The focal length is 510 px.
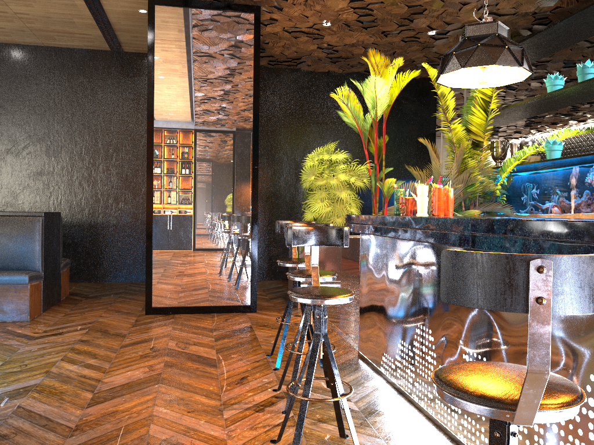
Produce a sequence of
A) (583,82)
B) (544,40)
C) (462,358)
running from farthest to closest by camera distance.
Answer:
(544,40) → (583,82) → (462,358)

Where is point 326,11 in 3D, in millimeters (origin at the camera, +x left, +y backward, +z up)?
(-357, -6269, 2570)

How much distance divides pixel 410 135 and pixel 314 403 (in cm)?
692

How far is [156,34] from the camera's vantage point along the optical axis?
18.8ft

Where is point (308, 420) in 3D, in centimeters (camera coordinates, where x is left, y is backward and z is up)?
(-6, -291, -112)

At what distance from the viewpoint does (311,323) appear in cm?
321

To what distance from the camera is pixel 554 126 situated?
555 inches

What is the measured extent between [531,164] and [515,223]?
5148 mm

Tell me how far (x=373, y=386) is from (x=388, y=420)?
58 centimetres

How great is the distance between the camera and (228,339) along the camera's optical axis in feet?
15.4

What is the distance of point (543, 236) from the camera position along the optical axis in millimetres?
1822

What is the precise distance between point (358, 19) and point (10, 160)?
18.6ft

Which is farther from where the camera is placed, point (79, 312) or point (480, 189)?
point (480, 189)

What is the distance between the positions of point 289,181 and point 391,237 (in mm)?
5687

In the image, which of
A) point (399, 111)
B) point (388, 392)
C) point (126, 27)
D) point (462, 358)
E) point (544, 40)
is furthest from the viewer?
point (399, 111)

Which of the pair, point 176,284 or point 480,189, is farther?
point 480,189

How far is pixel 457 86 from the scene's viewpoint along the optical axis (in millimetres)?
3614

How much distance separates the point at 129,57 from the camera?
8.30m

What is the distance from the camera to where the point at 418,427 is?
2.84 metres

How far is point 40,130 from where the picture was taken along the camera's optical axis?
8068 mm

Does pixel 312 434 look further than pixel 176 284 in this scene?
No

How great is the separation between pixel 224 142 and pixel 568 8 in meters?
4.35

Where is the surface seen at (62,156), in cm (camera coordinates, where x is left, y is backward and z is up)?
(371, -814, 104)
